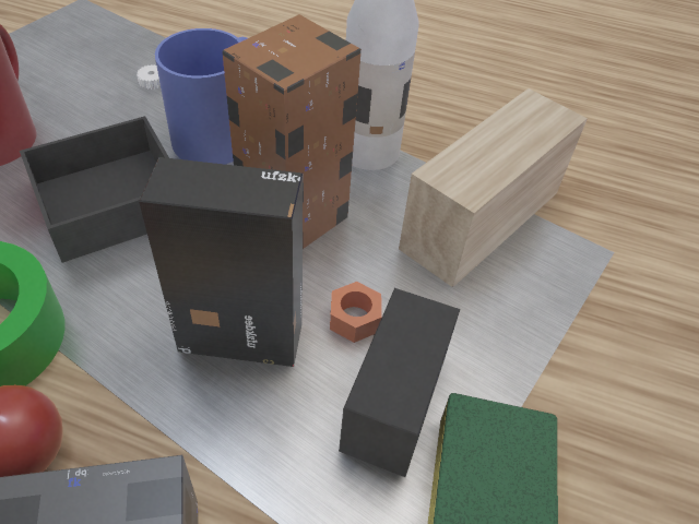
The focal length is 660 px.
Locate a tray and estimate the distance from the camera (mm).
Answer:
[94,185], 593 mm

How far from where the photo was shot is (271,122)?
0.455 metres

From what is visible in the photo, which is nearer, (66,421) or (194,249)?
(194,249)

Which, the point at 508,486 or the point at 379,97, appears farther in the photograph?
the point at 379,97

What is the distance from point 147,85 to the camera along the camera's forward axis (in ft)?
2.278

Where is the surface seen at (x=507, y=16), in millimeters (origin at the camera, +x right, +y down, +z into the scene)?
(200, -311, 838)

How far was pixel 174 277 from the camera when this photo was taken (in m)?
0.418

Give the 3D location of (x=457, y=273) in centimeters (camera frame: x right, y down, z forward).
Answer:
(8.6, 0.9, 53.0)

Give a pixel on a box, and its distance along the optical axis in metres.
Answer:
[297, 112], 0.448 metres

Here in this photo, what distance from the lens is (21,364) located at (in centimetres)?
44.6

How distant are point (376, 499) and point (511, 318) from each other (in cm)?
18.6

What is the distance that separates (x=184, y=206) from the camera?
0.367 metres

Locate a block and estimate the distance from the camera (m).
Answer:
(487,185), 0.498 m

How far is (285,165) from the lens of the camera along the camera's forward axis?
472 millimetres

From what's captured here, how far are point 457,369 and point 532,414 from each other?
0.249 feet

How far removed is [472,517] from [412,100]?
46.0 cm

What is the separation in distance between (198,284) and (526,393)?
0.249 metres

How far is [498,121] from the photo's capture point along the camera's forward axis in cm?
55.0

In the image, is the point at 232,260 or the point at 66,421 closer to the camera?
the point at 232,260

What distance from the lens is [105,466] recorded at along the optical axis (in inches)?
13.98
